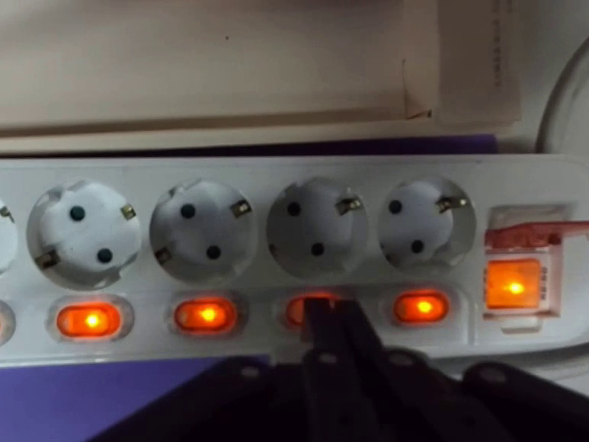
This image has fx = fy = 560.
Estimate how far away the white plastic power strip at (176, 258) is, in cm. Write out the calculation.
Actual span ≈ 7.3 cm
Endpoints: (175, 158), (177, 356)
Span in the image = √((177 - 175)² + (356 - 158)²) = 198 px
Distance from the camera = focal length · actual span / span in the image = 560 · 7.3 / 198 = 20.6 cm
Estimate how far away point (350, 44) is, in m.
0.23
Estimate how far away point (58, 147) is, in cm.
20.2
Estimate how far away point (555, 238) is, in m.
0.21
